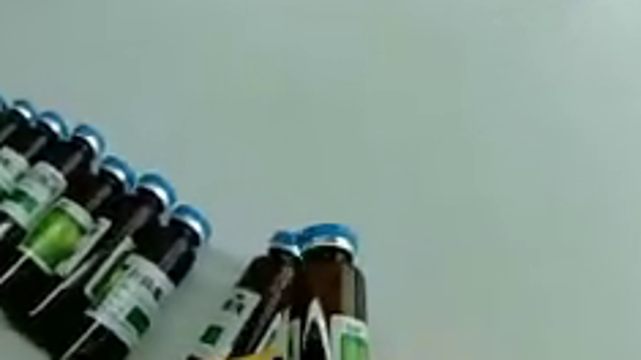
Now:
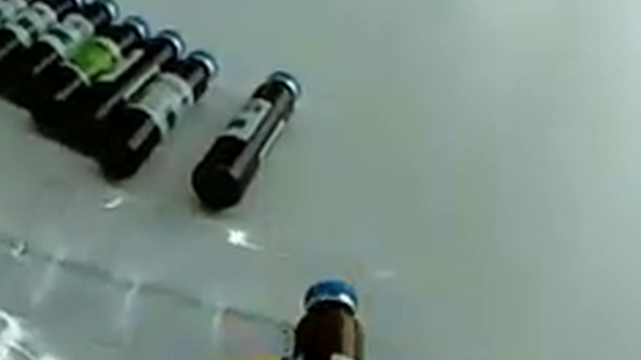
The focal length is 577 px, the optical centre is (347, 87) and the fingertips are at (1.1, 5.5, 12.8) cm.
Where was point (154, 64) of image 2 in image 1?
[125, 235]
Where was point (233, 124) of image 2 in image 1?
[227, 306]
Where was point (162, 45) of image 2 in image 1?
[139, 202]
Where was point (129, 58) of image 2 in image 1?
[95, 232]
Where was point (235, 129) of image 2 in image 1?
[227, 318]
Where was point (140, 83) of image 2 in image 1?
[104, 270]
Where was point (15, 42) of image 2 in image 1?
out of view
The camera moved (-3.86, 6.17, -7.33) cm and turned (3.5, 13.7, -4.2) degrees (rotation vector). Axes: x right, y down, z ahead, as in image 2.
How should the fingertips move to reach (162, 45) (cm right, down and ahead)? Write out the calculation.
In image 1: (139, 202)
Lens distortion: large, but it mostly cancels out here
Corrected for the turn = (139, 202) rotated by (-3.5, -13.7, 4.2) degrees = (-51, 234)
Parallax in x = -51 - 162 = -213 px
Pixels from centre = -51 - 347 = -398 px
Depth = (focal length · move right - pixels from centre · move ahead) / parallax = (577 · (-3.86) - (-398) · (-7.33)) / (-213) = (-2227.22 - 2917.34) / (-213) = -5144.56 / (-213) = 24.2 cm
Right of the camera ≈ -8.1 cm
Down from the camera ≈ -1.9 cm
Offset = (right, down, depth) - fingertips = (-8.1, -1.9, 24.2) - (1.1, 5.5, 12.8) = (-9.2, -7.4, 11.4) cm
Is that point where the fingertips would close? no
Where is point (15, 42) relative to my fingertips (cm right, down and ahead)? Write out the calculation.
In image 1: out of view, so can't triangulate
Depth by eye ≈ 21.0 cm
Right of the camera ≈ -13.8 cm
Down from the camera ≈ -1.9 cm
Offset = (right, down, depth) - fingertips = (-13.8, -1.9, 21.0) - (1.1, 5.5, 12.8) = (-14.9, -7.4, 8.2) cm
Is that point where the fingertips would close? no
